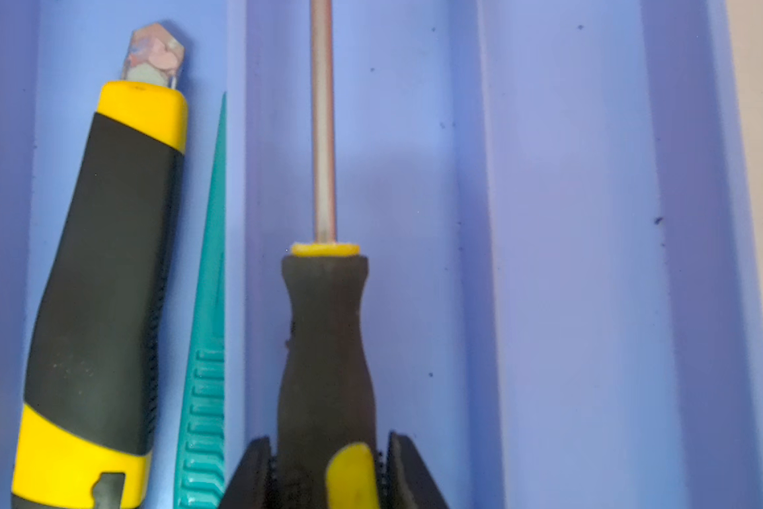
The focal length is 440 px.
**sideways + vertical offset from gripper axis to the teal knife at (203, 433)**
Move the gripper 36 millimeters left and 33 millimeters down.

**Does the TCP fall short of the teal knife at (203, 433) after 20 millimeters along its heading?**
Yes.

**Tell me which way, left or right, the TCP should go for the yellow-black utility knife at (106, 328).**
Left.

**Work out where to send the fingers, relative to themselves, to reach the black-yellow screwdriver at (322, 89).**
Right 1 millimeter; up 66 millimeters; forward 35 millimeters.

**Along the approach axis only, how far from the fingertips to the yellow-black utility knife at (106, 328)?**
Approx. 45 millimeters.

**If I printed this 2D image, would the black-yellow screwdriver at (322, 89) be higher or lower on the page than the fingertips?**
In the 2D image, the black-yellow screwdriver at (322, 89) appears higher than the fingertips.

